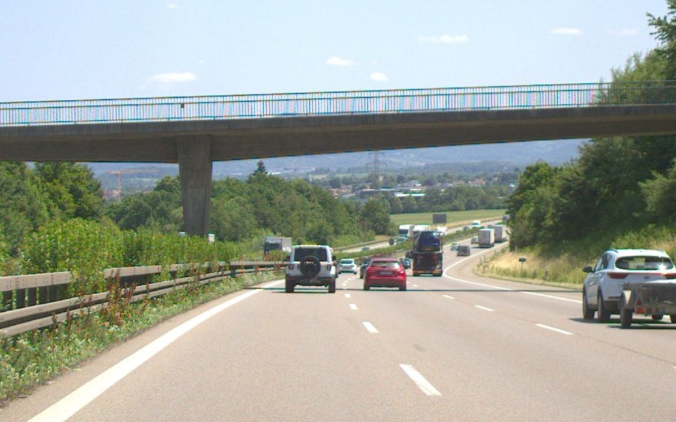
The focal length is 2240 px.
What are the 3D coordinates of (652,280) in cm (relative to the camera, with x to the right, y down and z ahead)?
(655, 144, 4669)

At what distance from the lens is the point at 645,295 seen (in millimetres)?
46608

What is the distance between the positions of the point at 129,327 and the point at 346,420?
52.9 ft

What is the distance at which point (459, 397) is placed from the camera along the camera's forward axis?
73.2ft

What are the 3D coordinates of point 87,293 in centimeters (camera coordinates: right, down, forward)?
(-377, 124, 3362)

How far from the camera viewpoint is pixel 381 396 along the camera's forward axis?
2218 cm

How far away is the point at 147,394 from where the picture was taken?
22.1 metres

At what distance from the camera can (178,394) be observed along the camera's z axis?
22097 mm

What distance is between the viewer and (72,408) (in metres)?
20.1

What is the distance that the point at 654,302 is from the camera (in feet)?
148

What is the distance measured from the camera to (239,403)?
21.0m

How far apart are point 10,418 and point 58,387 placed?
4116 mm

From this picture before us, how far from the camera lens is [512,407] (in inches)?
825

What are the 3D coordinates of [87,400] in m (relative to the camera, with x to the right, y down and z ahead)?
(-2.37, 1.79, 21.09)

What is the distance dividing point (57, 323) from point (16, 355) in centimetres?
475
